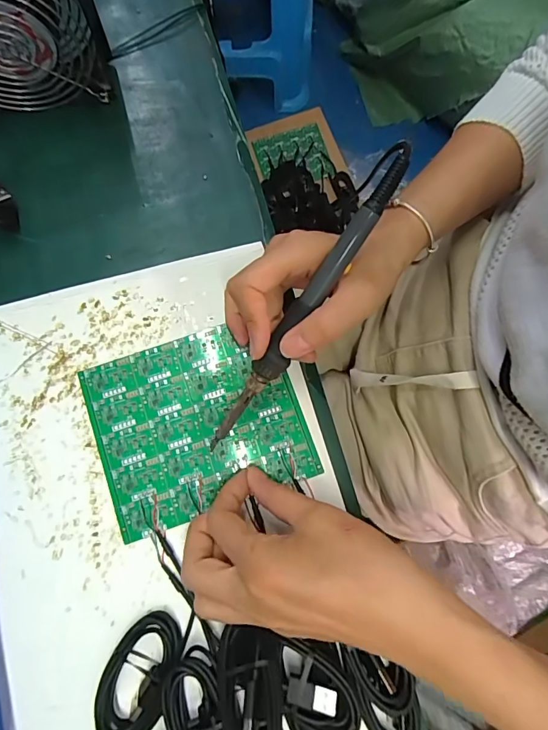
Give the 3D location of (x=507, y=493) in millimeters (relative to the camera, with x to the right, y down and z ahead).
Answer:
(183, 101, 361)

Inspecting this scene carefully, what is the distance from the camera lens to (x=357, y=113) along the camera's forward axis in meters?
1.183

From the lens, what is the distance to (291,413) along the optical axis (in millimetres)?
309

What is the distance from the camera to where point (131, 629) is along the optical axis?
0.271 metres

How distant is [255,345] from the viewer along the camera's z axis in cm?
25.5

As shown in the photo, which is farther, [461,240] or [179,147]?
[461,240]

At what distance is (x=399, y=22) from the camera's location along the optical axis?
99.2cm

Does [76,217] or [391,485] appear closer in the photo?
[76,217]

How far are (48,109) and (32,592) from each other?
368mm

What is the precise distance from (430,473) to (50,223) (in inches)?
15.14

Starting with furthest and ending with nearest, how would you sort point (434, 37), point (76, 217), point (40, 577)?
point (434, 37) > point (76, 217) > point (40, 577)

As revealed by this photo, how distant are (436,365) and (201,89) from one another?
1.006 feet

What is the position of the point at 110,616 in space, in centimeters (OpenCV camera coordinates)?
(-11.0, 16.5, 27.9)

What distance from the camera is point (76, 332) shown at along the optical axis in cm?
30.3

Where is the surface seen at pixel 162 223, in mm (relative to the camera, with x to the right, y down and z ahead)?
(-91, -112, 325)

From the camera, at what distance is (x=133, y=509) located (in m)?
0.289

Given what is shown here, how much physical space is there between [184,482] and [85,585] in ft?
0.303

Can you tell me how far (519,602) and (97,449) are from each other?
3.006ft

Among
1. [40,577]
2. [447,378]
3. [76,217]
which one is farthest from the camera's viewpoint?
[447,378]

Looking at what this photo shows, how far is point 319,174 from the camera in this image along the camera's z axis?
87.3cm

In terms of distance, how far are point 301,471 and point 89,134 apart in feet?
1.041

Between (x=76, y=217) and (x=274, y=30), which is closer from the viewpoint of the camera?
(x=76, y=217)

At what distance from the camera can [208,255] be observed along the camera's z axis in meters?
0.322
